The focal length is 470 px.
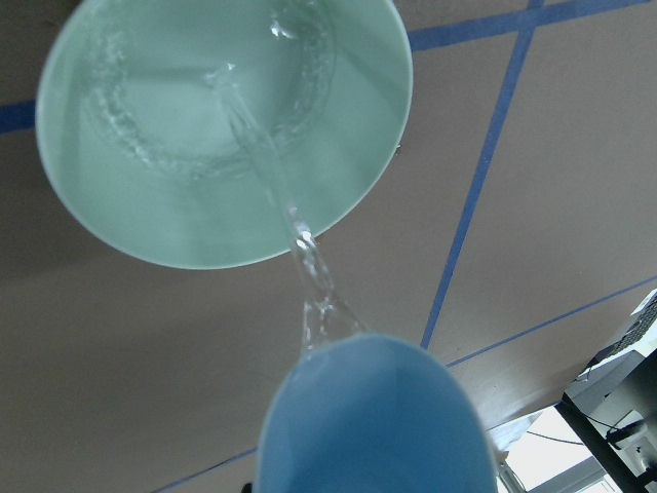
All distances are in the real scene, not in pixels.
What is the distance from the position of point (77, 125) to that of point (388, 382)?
0.434 feet

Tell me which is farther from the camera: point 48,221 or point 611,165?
point 611,165

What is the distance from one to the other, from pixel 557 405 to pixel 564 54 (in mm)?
902

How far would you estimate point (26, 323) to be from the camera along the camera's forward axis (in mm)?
226

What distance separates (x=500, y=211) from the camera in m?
0.33

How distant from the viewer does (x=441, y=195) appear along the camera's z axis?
29.3 cm

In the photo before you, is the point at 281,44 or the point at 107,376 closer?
the point at 281,44

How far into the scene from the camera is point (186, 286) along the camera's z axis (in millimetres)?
254

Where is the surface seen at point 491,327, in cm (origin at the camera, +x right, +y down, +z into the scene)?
(16.7, 8.5, 48.8)

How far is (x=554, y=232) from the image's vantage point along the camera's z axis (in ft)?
1.30

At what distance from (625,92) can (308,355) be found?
0.28 meters

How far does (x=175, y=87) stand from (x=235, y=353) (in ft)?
0.65

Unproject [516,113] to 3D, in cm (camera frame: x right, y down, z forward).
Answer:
(10.6, -7.4, 26.7)

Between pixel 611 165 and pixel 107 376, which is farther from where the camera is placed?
pixel 611 165

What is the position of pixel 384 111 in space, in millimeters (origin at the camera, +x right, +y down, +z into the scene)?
(21, -50, 177)

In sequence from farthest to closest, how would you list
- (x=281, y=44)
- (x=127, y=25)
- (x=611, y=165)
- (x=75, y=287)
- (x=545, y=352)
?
(x=545, y=352)
(x=611, y=165)
(x=75, y=287)
(x=281, y=44)
(x=127, y=25)

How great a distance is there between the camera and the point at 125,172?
172 mm

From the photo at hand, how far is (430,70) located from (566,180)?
0.584 feet

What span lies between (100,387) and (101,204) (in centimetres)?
17.4

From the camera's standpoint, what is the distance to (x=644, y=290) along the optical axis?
2.065 ft

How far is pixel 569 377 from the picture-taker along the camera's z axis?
82.0cm

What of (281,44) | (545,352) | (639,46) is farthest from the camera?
(545,352)

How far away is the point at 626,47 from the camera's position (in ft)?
0.88
